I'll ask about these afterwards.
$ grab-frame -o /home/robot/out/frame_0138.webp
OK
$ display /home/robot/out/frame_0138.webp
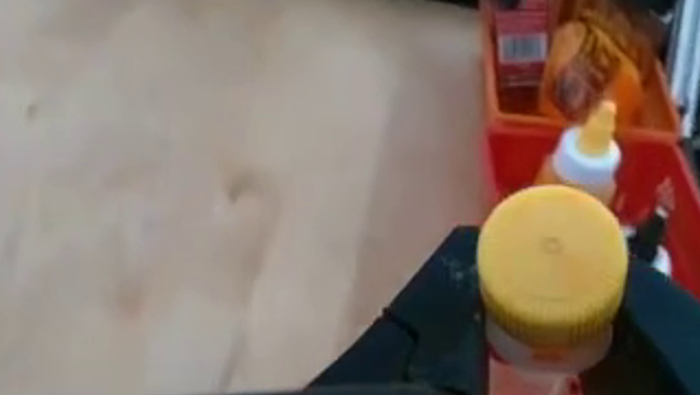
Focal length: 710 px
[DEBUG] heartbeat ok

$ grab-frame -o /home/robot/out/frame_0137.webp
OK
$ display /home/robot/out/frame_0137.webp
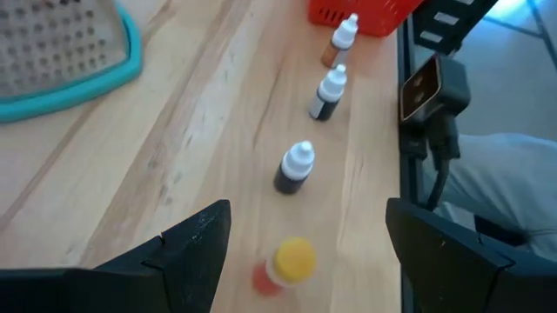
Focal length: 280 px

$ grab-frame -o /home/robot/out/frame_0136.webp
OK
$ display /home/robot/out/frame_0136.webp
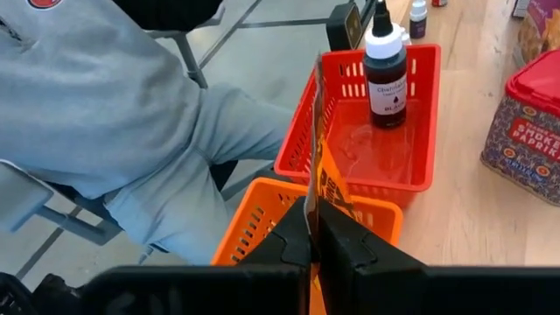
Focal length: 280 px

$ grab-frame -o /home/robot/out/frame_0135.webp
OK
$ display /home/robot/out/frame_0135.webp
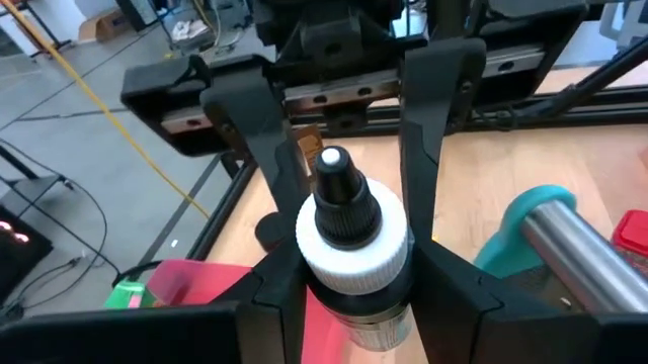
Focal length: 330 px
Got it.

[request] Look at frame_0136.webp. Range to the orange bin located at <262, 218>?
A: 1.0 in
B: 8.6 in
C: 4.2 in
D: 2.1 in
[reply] B
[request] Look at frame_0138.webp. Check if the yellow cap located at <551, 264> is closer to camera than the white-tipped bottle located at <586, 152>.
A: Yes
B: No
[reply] A
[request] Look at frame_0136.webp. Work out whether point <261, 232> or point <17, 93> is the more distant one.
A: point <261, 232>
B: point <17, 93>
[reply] B
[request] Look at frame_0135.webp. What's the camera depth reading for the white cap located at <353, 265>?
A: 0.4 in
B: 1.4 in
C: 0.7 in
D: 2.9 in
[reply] D
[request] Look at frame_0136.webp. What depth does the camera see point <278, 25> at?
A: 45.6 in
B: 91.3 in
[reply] B
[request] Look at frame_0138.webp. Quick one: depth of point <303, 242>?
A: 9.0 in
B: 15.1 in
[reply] B
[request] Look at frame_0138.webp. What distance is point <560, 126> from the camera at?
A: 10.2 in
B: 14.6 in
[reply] B
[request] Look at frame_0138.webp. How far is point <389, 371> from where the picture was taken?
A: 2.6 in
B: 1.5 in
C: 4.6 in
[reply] A
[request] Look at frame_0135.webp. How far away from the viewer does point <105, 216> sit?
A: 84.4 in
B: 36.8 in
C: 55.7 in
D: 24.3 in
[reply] A
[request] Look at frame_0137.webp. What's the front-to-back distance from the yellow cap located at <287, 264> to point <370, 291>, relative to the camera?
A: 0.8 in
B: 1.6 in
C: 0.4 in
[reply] B
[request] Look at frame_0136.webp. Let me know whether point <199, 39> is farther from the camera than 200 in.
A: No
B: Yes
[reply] A
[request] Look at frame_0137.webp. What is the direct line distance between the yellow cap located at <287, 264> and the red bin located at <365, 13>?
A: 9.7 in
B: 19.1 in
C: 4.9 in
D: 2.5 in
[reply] A
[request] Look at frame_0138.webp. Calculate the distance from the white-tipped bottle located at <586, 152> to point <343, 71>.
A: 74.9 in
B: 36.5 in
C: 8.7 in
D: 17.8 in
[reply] C
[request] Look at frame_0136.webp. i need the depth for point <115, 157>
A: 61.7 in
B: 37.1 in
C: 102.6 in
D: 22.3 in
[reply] D
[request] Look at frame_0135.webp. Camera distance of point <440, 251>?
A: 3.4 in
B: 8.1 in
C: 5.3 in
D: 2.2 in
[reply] A
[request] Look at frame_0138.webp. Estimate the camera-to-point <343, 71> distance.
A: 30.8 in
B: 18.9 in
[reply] B
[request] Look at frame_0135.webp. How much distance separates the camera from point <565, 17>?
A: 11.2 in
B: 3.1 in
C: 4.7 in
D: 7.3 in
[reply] C
